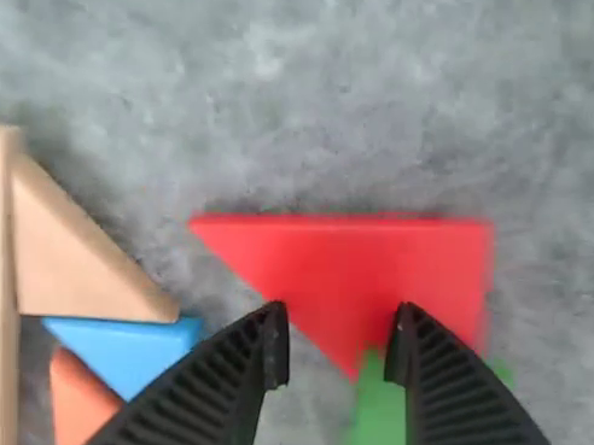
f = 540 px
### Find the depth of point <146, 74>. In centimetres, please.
Somewhere near 12.4 centimetres.

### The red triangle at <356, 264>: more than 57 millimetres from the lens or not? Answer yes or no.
Yes

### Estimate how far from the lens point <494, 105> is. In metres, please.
It's 0.129 metres away.

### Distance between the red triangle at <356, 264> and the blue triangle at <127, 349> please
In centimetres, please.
roughly 5.7 centimetres

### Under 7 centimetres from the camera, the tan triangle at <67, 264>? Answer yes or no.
No

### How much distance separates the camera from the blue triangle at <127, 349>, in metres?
0.128 metres.

